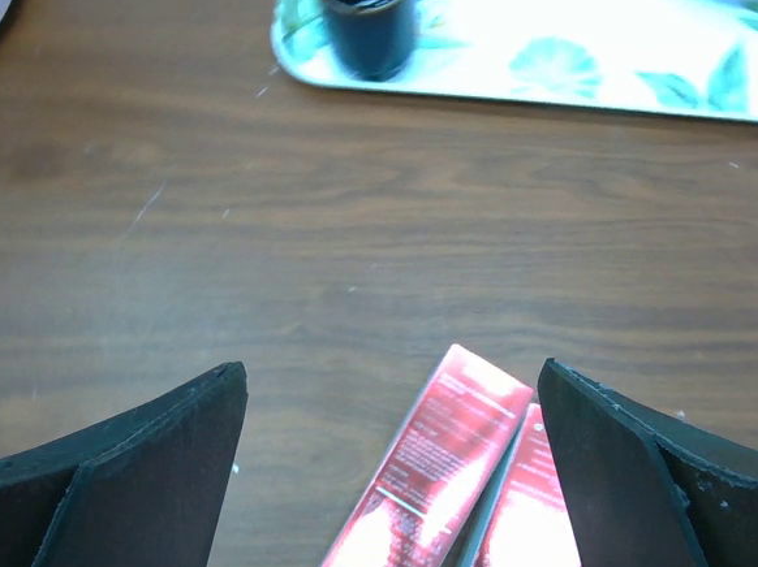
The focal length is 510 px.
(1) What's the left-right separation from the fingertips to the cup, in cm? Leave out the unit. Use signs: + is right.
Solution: -1.3
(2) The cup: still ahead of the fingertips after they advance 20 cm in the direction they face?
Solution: yes
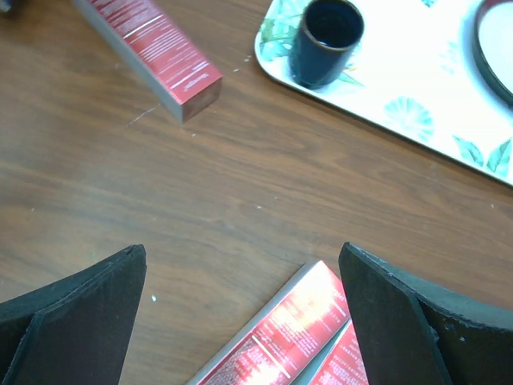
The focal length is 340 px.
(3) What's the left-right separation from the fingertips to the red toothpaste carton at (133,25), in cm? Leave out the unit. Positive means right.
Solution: -11.4
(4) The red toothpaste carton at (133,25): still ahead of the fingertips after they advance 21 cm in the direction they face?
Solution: yes
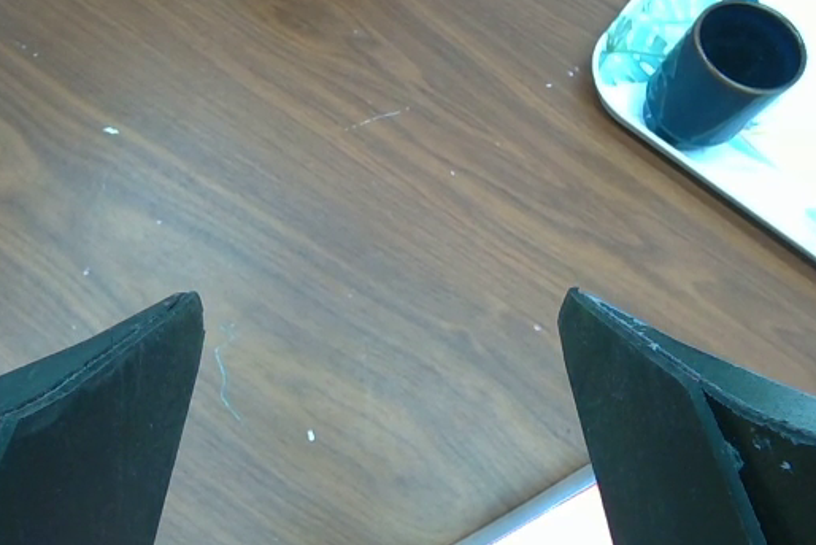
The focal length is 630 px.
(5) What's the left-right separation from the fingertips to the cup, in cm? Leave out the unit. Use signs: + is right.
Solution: 21.4
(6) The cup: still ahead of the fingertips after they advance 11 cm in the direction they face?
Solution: yes
